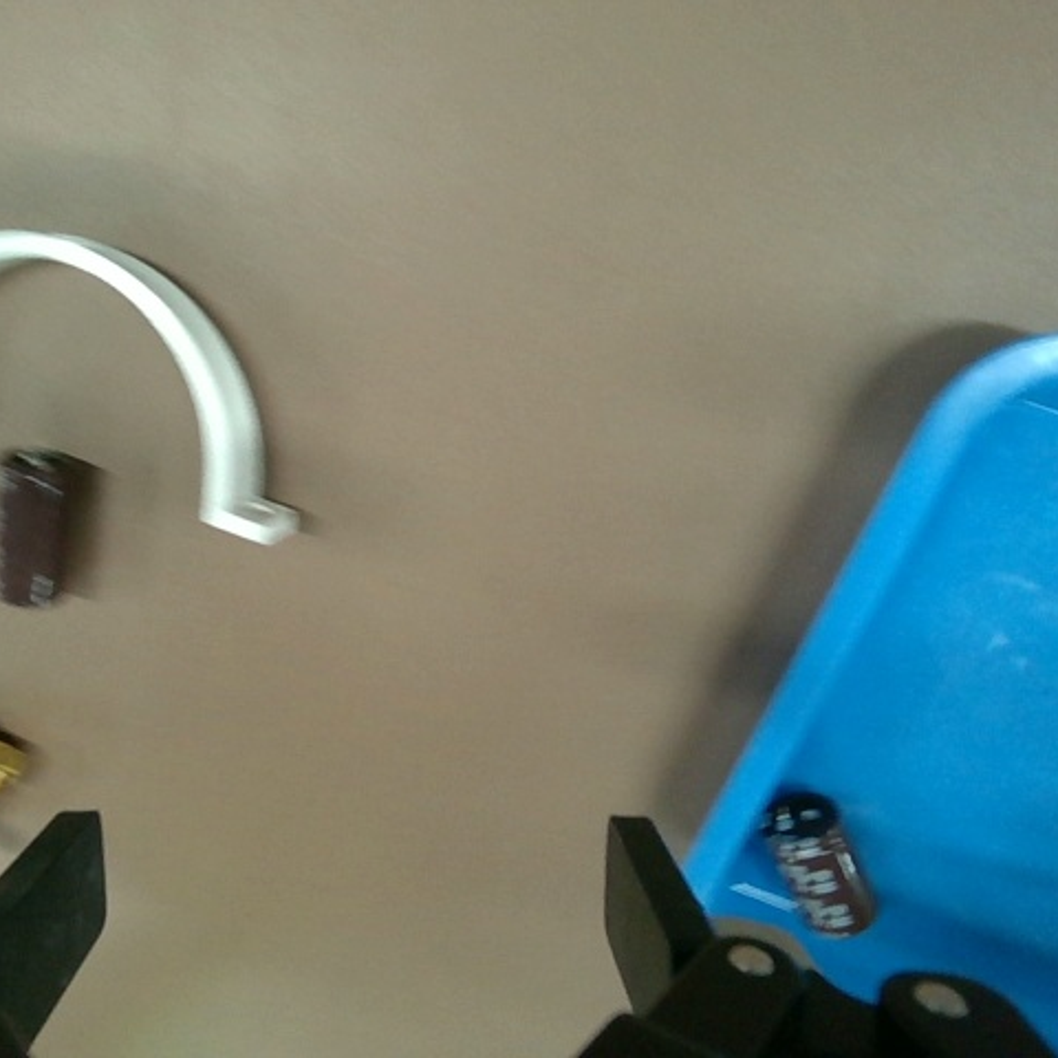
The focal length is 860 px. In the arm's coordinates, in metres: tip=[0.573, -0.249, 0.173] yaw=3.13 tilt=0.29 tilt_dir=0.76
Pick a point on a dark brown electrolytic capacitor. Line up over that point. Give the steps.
Dark brown electrolytic capacitor: pixel (36, 479)
Going straight down, the gripper lands at: (478, 566)
Gap right in the image: about -0.174 m
Gap up in the image: about 0.035 m
Image right, in the arm's axes = (cos(yaw), sin(yaw)) = (cos(3.13), sin(3.13)) = (-1.000, 0.012)
Image up, in the arm's axes = (-sin(yaw), cos(yaw)) = (-0.012, -1.000)
Move = gap right * image right + gap up * image up = -0.174 * (-1.000, 0.012) + 0.035 * (-0.012, -1.000) = (0.174, -0.037) m
Goal = tip + move = (0.573, -0.249) + (0.174, -0.037) = (0.747, -0.286) m
Length of the move = sqrt(0.174^2 + (-0.037)^2) = 0.178 m
Lined up already (within 0.02 m)? 0.178 >= 0.02, so no
